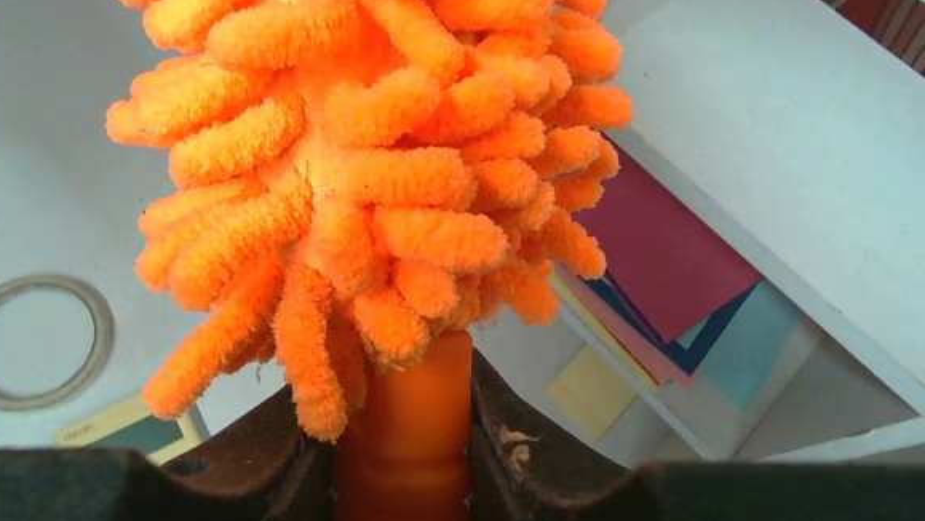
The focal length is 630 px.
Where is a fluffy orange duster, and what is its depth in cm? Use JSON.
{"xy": [379, 111], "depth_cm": 8.2}
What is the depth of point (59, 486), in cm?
3.4
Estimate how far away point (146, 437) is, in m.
0.389
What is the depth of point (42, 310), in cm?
42.4
